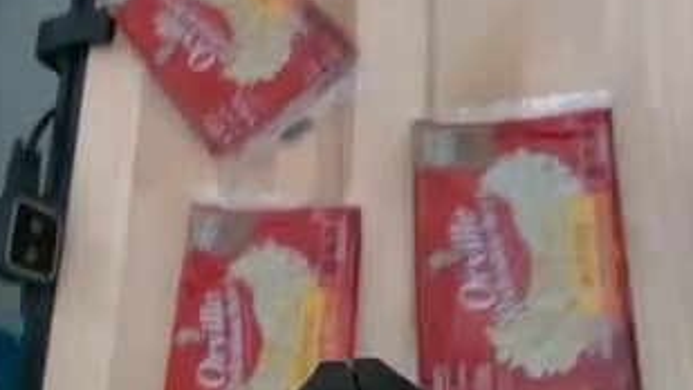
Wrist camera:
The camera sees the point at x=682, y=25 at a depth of 0.418 m.
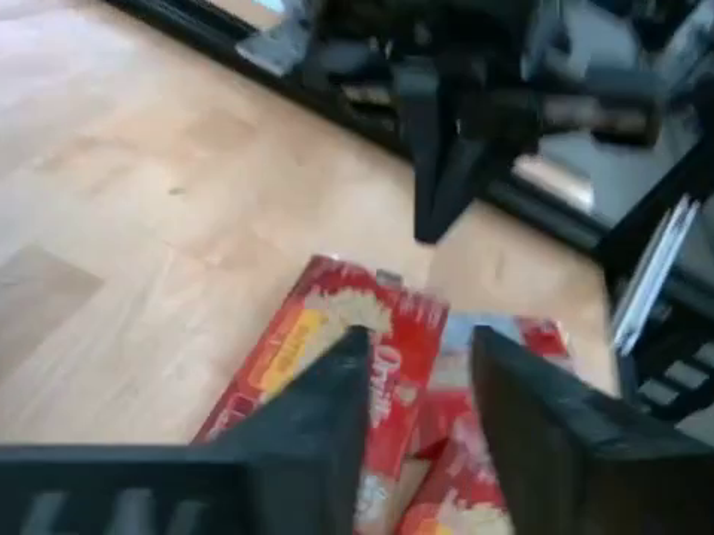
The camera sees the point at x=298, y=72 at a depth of 0.486 m.
